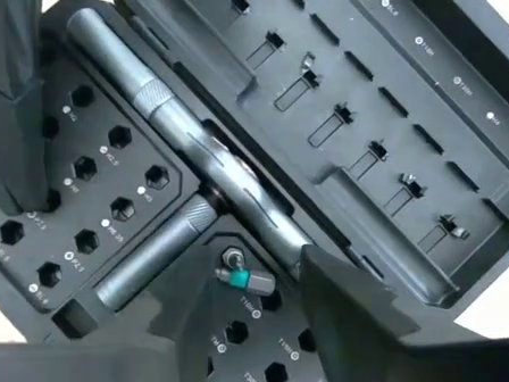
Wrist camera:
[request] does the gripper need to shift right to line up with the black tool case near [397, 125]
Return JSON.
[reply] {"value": true}
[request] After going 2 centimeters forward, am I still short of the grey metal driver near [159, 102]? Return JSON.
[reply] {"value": true}
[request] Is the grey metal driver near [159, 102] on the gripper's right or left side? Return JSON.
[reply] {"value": "left"}
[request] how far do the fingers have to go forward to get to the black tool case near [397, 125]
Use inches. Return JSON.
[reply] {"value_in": 1.8}
